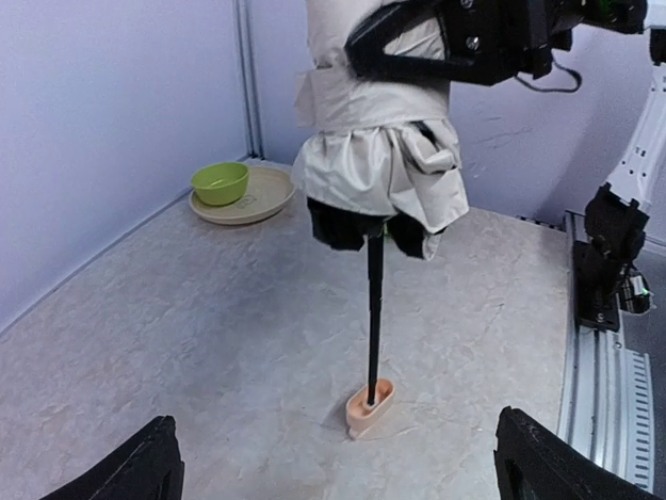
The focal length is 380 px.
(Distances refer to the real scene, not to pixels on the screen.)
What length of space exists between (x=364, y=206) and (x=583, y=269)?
0.478 meters

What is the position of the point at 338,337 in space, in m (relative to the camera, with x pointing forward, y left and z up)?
(0.429, -0.006, -0.101)

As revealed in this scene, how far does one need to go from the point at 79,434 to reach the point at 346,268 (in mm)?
408

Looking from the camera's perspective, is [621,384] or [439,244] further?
[439,244]

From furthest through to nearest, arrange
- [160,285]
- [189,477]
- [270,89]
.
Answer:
[270,89], [160,285], [189,477]

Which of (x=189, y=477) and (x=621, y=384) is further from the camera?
(x=621, y=384)

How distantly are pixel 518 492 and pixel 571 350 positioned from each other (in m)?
0.398

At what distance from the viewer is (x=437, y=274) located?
512 mm

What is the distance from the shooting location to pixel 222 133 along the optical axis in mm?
819

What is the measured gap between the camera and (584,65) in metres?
0.492

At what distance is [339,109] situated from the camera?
15.7cm

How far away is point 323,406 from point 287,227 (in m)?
0.333

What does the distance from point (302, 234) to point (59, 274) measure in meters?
0.436

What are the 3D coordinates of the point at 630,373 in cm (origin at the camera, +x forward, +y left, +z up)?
(34.2, -36.4, -15.0)

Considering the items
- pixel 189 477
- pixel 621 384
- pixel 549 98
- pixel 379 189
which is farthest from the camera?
pixel 549 98

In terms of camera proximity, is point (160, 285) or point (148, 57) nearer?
point (160, 285)

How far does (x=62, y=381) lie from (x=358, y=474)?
0.367 meters

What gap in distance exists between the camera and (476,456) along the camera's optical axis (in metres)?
0.298

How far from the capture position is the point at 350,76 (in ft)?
0.487

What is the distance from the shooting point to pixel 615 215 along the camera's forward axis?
391mm

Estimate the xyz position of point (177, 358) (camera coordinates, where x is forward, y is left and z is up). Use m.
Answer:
(0.402, 0.182, -0.127)

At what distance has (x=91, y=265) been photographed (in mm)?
548

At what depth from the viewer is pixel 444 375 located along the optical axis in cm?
37.8
